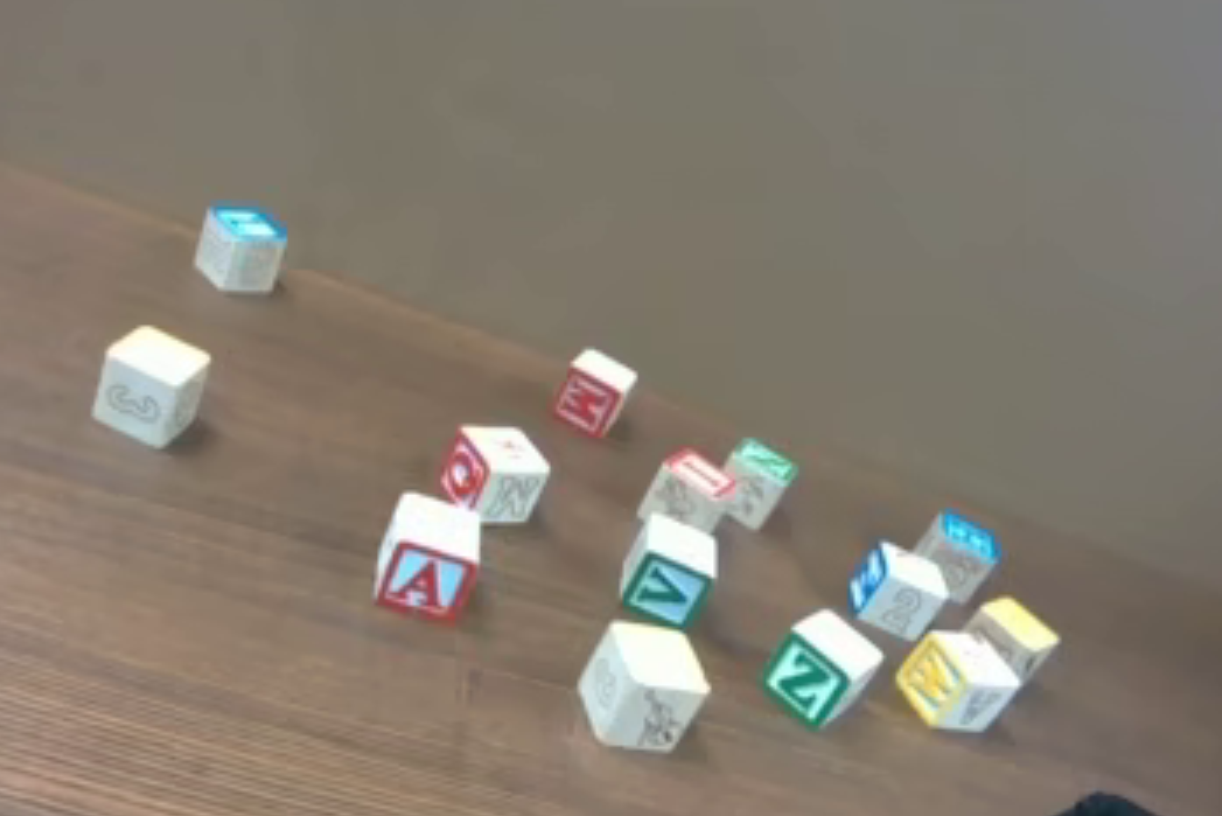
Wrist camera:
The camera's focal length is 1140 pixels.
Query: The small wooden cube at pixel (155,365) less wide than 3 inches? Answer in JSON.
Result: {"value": true}
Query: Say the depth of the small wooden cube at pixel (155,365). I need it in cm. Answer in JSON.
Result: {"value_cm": 40.8}
